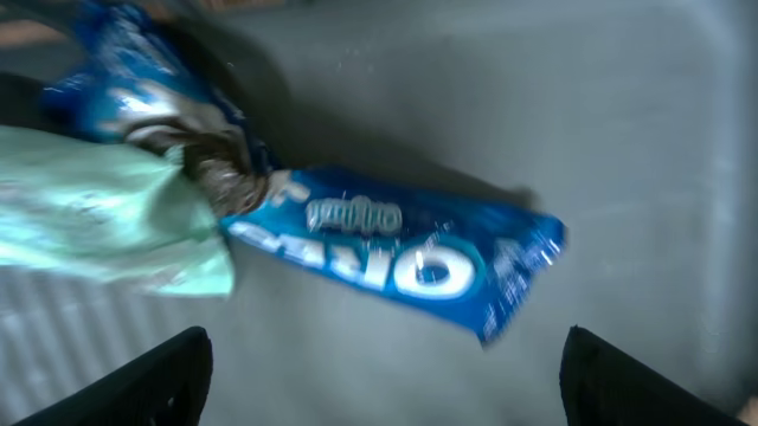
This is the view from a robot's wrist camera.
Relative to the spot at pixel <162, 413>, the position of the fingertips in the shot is higher.
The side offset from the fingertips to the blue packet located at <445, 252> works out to 2.5 centimeters right.
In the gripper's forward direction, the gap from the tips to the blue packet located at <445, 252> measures 5.2 centimeters.
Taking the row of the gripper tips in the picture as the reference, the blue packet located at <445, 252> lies above it.
